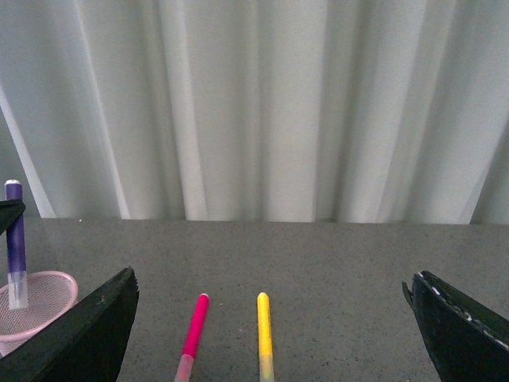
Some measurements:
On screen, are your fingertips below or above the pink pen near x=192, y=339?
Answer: The fingertips appear above the pink pen near x=192, y=339 in the shot.
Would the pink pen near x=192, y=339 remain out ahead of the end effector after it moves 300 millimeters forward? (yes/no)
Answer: No
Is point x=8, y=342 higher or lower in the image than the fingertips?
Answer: Point x=8, y=342 is lower in the image.
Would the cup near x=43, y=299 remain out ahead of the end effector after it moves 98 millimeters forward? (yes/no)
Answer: Yes
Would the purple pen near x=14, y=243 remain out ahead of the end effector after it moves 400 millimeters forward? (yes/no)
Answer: No
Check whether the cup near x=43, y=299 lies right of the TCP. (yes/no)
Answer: No
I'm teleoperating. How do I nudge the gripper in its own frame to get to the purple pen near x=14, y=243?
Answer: Shift 25.1 centimeters to the left, 14.2 centimeters down and 20.8 centimeters forward.
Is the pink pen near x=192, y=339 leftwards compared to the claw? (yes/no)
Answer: Yes
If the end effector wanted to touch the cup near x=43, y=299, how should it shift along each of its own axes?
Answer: In gripper coordinates, the offset from the fingertips to the cup near x=43, y=299 is 22.6 centimeters to the left, 20.2 centimeters down and 18.6 centimeters forward.
